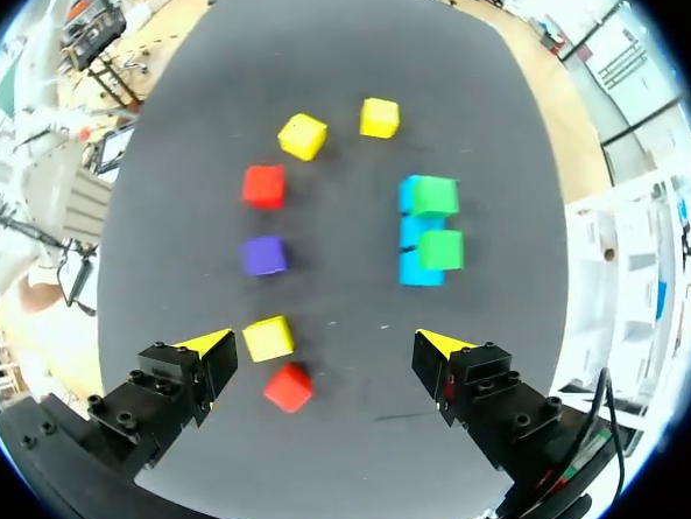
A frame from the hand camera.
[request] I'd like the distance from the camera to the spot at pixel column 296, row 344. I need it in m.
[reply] 0.220 m
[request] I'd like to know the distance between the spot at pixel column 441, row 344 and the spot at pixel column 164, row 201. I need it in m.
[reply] 0.280 m
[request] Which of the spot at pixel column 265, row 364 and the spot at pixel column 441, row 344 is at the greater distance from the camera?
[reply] The spot at pixel column 265, row 364
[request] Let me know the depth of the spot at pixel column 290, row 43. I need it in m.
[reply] 0.243 m
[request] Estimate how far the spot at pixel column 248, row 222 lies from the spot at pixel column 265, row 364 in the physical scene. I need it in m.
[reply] 0.139 m
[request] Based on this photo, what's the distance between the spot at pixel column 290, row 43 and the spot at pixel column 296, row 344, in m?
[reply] 0.388 m
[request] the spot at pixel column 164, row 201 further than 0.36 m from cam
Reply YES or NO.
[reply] NO
